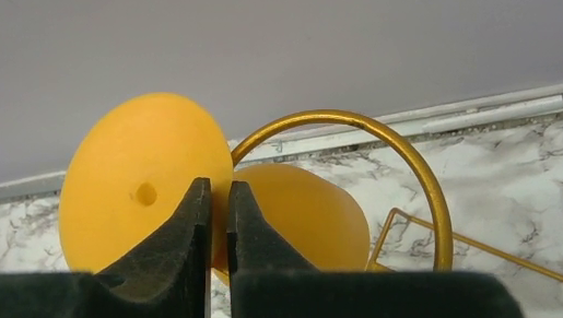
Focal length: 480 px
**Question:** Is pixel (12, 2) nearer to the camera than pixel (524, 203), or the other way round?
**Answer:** pixel (12, 2)

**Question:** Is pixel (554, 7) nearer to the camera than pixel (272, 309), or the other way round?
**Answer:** pixel (272, 309)

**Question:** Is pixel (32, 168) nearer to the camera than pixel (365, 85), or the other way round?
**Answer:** pixel (365, 85)

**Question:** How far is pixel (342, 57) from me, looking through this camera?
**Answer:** 39.7 centimetres

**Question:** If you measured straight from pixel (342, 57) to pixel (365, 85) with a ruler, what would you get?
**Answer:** 6.0 centimetres

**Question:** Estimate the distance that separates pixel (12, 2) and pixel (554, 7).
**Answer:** 38.0 centimetres

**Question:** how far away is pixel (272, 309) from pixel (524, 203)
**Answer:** 44.1 centimetres

